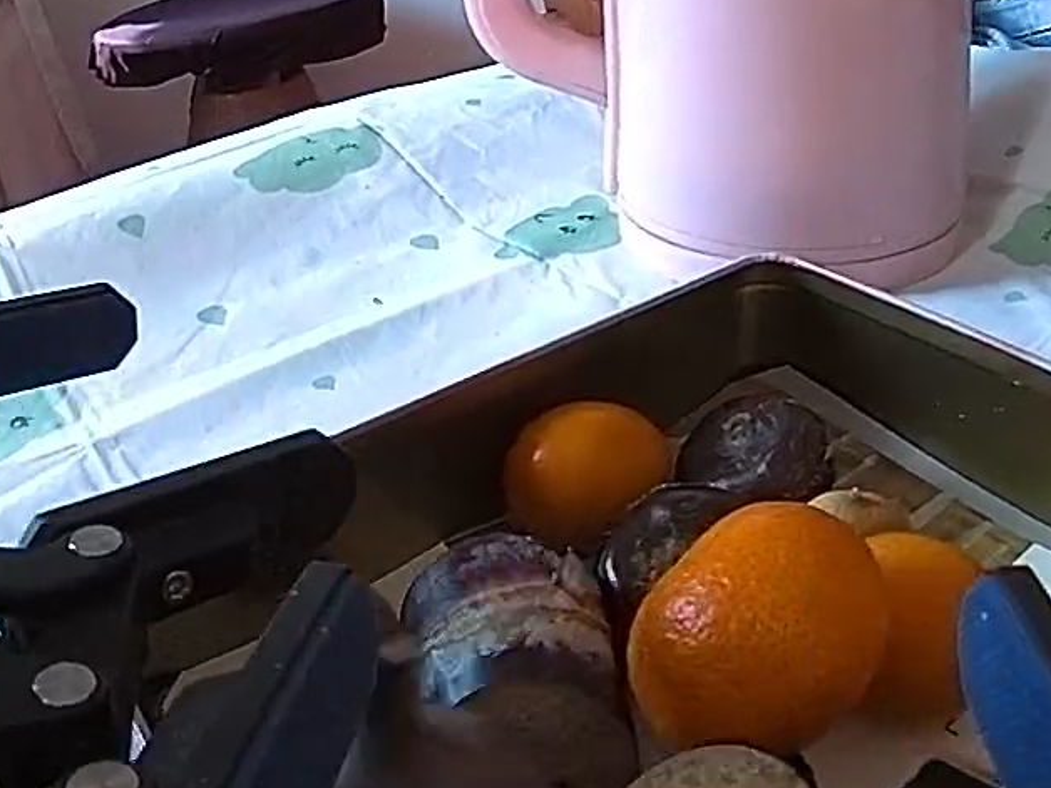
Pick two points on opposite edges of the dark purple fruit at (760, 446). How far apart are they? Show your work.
Actual size ≈ 3.5 cm
Endpoints: (681, 446), (829, 446)
Size in the image = 829 - 681 = 148 px
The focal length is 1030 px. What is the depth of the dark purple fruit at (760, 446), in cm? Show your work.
Depth = focal length * actual size / size in the image = 1030 * 3.5 / 148 = 24.4 cm
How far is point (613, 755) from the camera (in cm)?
16.7
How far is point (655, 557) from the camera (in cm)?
19.8
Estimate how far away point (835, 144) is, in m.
0.34
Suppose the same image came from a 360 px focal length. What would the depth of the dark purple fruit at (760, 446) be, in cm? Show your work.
Depth = focal length * actual size / size in the image = 360 * 3.5 / 148 = 8.5 cm
